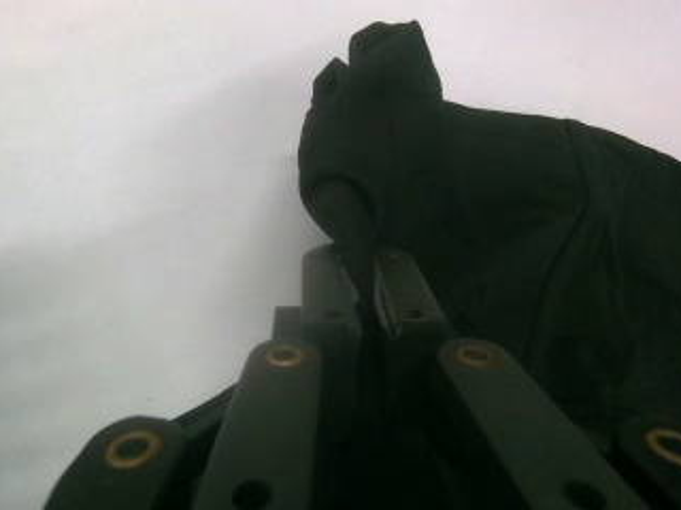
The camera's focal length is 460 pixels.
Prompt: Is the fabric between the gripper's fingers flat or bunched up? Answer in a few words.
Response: Bunched up

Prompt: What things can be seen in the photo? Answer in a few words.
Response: Dark cloth and a black gripper

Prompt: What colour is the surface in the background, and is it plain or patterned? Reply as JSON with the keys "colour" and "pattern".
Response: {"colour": "white", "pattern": "plain"}

Prompt: Which one is deeper in the image, the point at 7,158 or the point at 358,22?
Response: Comparing the point at 358,22 with the point at 7,158, the object at greater depth is the point at 358,22.

Prompt: What's the z-distance of the garment at 496,234 from the camera? Report lengths in inches.
Response: From the lens, the garment at 496,234 is about 7.1 inches away.

